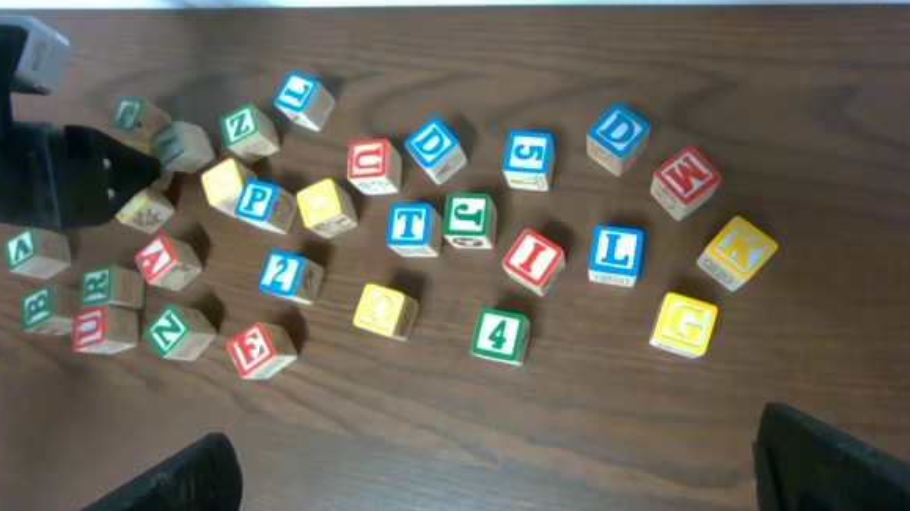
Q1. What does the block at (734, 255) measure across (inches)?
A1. approx. 1.4 inches

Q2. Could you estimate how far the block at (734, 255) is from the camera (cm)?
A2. approx. 30.2 centimetres

